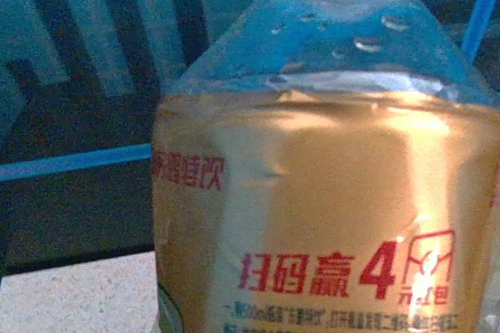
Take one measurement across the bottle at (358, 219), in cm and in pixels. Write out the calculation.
Physical span ≈ 5.2 cm
Opposite edges: (154, 219), (494, 219)
Apparent span = 494 − 154 = 340 px
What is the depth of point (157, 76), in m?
0.338
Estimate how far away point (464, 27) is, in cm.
36.5
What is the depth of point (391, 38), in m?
0.067
